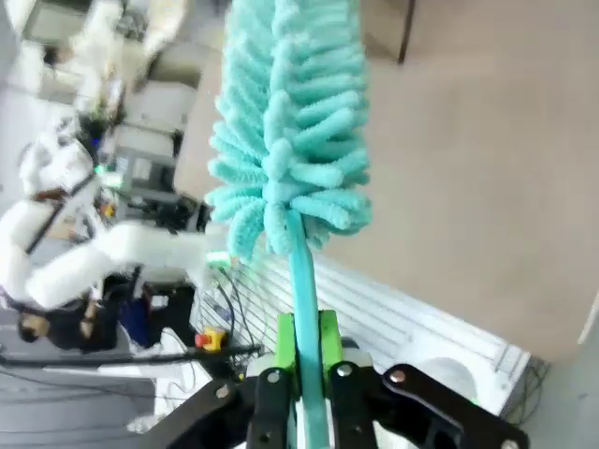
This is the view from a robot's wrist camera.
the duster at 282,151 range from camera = 12.3 cm
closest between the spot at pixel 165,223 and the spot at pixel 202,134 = the spot at pixel 202,134
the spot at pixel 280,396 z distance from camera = 9.1 cm
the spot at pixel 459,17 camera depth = 44.3 cm
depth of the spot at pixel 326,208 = 12.4 cm
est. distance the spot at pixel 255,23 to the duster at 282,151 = 7.0 cm
